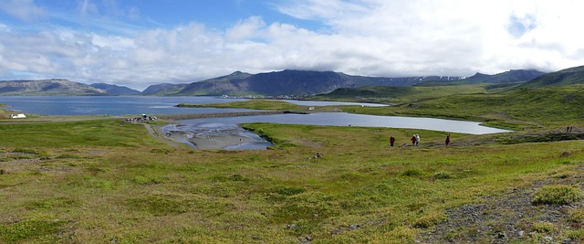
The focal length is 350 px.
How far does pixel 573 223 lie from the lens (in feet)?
50.2

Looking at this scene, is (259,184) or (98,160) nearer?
(259,184)

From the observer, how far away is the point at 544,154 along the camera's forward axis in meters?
44.5

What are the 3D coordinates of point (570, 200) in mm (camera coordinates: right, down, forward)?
(14599, 4110, 18422)

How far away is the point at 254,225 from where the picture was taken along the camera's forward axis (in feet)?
70.6

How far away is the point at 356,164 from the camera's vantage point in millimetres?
46969

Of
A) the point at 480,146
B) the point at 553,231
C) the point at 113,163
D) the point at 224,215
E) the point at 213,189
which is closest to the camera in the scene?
the point at 553,231

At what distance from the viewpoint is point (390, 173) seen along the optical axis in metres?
37.6

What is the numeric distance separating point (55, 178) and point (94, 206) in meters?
15.9

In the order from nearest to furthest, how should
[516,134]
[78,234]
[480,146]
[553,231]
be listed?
[553,231] → [78,234] → [480,146] → [516,134]

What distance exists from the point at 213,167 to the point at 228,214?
2320 cm

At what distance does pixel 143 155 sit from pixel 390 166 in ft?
129

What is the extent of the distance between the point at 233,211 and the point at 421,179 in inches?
722

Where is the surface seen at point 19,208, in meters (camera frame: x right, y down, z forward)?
(-19.14, 6.09, 24.72)

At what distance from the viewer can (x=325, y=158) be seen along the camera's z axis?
54.6m

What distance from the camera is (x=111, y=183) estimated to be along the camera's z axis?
116 ft

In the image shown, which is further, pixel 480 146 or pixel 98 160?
pixel 480 146

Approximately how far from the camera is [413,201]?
25.0 meters

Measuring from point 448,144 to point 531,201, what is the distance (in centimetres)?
5582

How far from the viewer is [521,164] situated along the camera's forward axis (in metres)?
37.8

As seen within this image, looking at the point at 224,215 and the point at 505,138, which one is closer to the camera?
the point at 224,215

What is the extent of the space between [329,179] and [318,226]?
49.8 ft

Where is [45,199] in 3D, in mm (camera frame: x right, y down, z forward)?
(-19122, 6009, 27250)
